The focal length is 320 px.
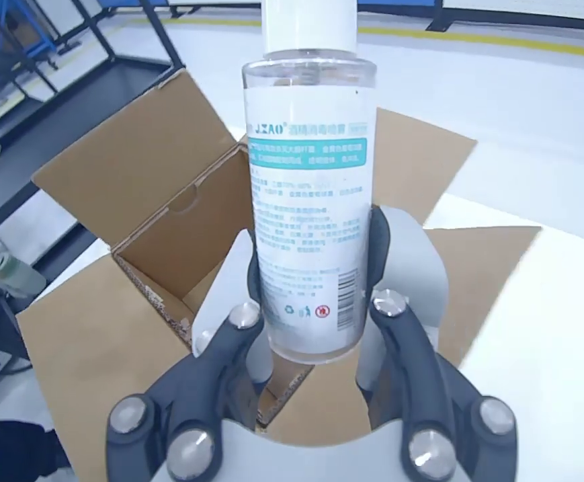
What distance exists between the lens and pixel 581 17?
1472 mm

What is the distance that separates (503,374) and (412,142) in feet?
0.961

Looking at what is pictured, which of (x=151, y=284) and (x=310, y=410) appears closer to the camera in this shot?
(x=310, y=410)

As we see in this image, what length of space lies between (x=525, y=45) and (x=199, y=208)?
86.32 inches

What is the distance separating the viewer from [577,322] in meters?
0.362

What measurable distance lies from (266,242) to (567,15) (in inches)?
96.69

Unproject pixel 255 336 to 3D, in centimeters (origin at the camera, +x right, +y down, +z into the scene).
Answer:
(-0.9, 2.5, 8.6)

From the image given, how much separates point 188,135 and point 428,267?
0.412 metres

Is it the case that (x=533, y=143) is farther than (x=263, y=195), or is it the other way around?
(x=533, y=143)

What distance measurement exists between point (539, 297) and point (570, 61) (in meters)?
1.915

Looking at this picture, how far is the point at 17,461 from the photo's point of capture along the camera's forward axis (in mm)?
768

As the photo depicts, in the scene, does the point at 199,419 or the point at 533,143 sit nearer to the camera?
the point at 199,419

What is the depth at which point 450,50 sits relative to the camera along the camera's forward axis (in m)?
1.815

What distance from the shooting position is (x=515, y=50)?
1.656 m

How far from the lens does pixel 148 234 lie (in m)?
0.446

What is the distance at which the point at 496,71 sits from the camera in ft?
5.230

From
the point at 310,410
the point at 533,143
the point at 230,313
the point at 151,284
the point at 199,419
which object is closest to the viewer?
the point at 199,419

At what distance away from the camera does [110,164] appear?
1.283 feet

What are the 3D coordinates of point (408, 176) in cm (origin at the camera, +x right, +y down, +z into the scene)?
(12.5, -6.5, 33.9)

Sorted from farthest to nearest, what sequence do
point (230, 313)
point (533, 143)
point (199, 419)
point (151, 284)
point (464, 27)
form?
1. point (464, 27)
2. point (533, 143)
3. point (151, 284)
4. point (230, 313)
5. point (199, 419)

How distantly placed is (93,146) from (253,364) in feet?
1.252

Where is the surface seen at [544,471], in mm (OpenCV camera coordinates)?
(258, 241, 308)

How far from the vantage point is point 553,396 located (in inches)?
13.25
